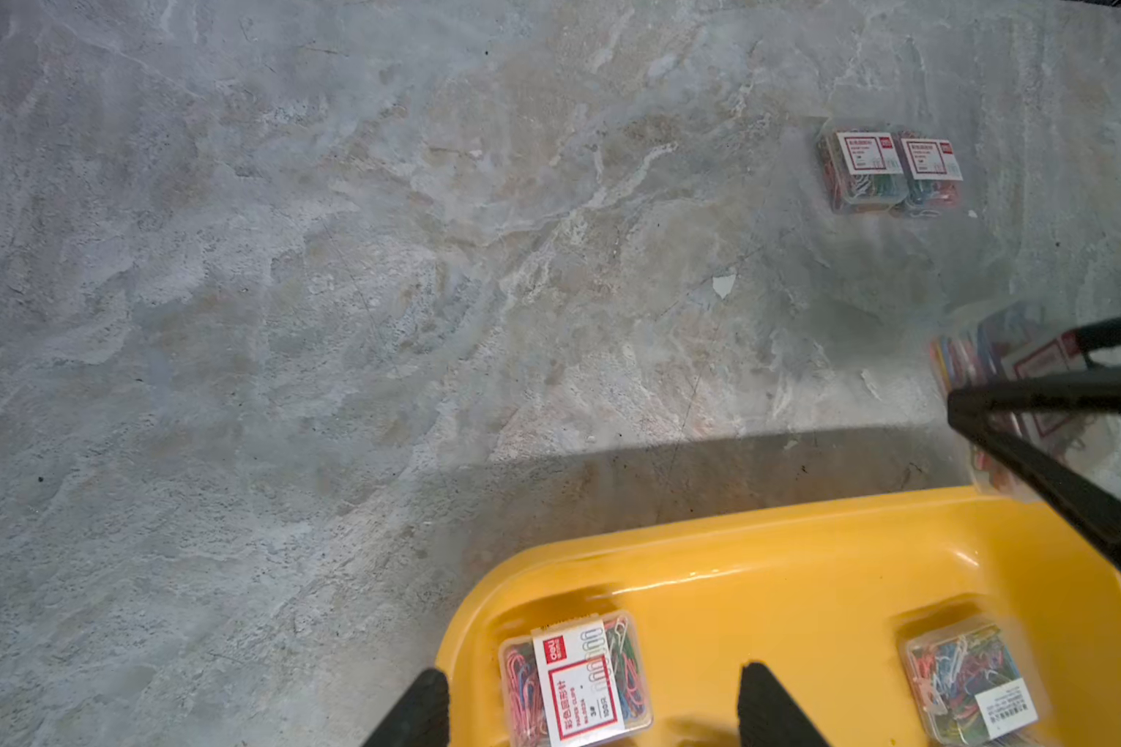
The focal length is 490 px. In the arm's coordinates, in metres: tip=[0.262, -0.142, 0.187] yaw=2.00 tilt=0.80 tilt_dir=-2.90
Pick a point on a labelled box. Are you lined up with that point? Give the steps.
Labelled box: at (573, 689)
Where the gripper would land if it went straight down: (530, 614)
Error right in the image ≈ 0.019 m
Error up in the image ≈ -0.030 m
Image right, in the arm's axes = (cos(yaw), sin(yaw)) = (cos(2.00), sin(2.00)) = (-0.416, 0.909)
Image up, in the arm's axes = (-sin(yaw), cos(yaw)) = (-0.909, -0.416)
Move = error right × image right + error up × image up = 0.019 × (-0.416, 0.909) + (-0.030) × (-0.909, -0.416) = (0.019, 0.030) m
Goal = tip + move = (0.262, -0.142) + (0.019, 0.030) = (0.281, -0.112) m
Length of the move = √(0.019² + 0.030²) = 0.036 m
Lined up (within 0.02 m)? 0.036 ≥ 0.02, so no
